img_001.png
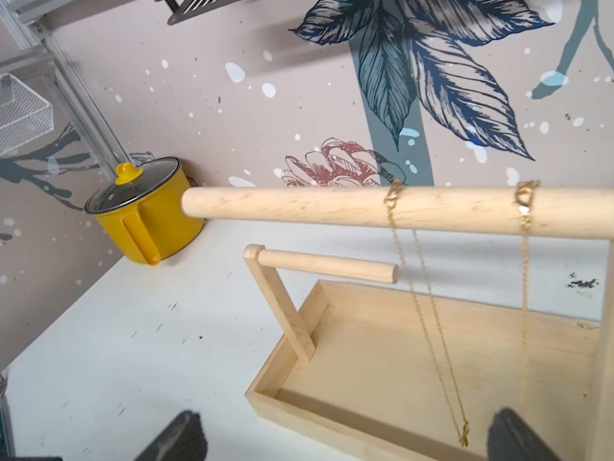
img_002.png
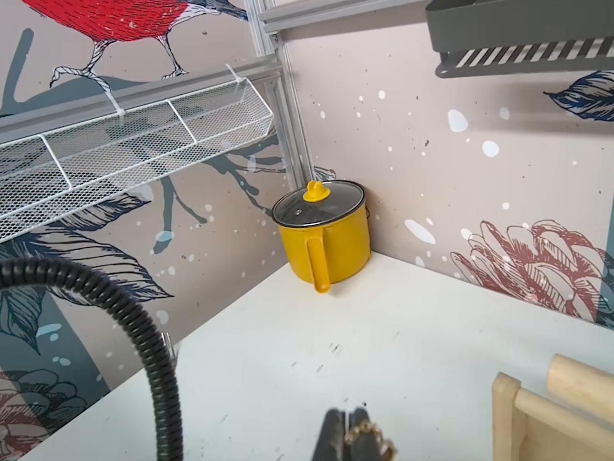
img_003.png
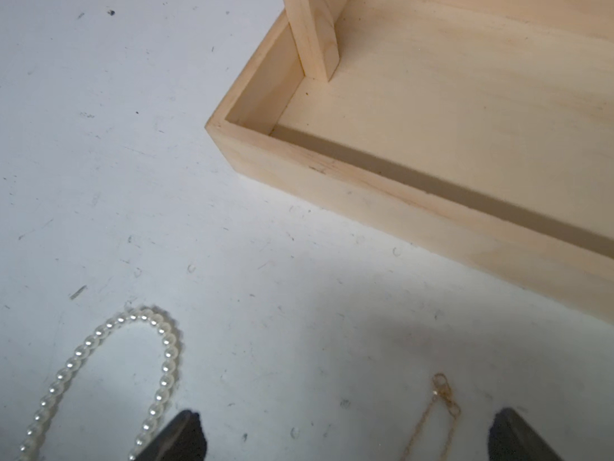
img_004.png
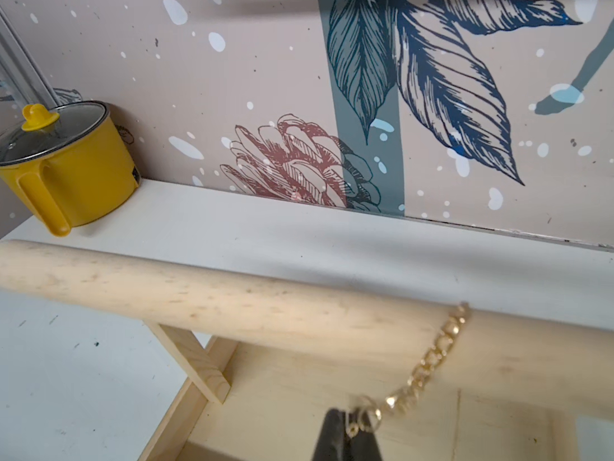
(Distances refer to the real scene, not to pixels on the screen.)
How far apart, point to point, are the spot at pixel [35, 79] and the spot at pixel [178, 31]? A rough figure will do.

Approx. 34 centimeters.

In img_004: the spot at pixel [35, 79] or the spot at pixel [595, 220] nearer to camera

The spot at pixel [595, 220].

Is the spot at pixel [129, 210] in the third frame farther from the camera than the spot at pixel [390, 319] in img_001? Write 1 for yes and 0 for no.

0

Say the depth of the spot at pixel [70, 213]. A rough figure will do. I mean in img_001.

Approx. 77 centimeters.

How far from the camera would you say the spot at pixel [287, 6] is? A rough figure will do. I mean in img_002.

Approx. 60 centimeters.

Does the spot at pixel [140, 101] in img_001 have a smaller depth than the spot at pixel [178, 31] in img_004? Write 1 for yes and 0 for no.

0

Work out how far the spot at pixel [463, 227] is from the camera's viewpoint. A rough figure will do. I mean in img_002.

Approx. 59 centimeters.

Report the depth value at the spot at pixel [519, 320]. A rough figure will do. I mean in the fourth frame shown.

Approx. 9 centimeters.

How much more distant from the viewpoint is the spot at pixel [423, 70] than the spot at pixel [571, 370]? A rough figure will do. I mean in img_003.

Approx. 6 centimeters.

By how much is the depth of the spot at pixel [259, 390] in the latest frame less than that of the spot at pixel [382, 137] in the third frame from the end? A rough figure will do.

28 centimeters.

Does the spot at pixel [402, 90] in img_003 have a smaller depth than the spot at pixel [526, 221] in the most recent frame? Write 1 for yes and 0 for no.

1

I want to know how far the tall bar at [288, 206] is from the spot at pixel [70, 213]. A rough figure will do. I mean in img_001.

Approx. 72 centimeters.

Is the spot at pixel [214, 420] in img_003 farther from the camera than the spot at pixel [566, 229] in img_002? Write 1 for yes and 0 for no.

0

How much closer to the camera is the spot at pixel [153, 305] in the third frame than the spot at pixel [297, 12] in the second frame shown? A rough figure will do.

41 centimeters.

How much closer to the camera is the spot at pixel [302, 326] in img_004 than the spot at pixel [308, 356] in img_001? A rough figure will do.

32 centimeters.

